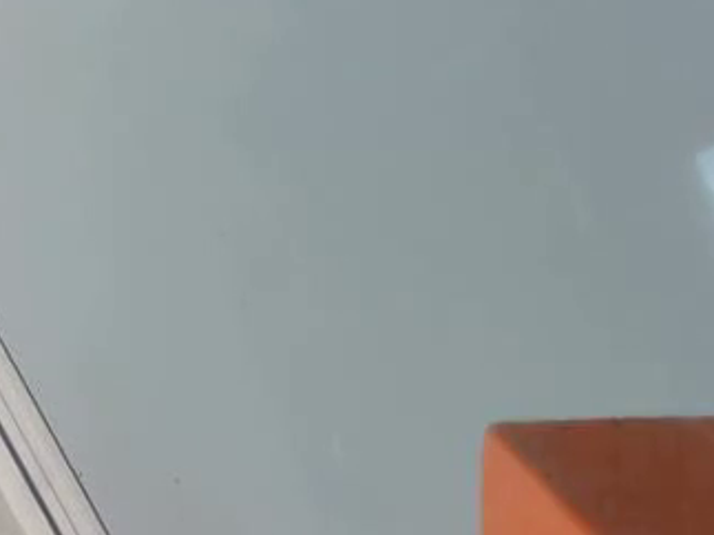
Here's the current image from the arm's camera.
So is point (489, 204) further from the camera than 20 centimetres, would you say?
yep
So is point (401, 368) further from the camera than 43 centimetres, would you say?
nope
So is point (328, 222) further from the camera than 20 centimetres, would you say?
yep
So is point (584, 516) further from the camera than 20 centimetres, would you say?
nope
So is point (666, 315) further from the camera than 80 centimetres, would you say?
nope
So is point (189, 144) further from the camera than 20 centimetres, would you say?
yep
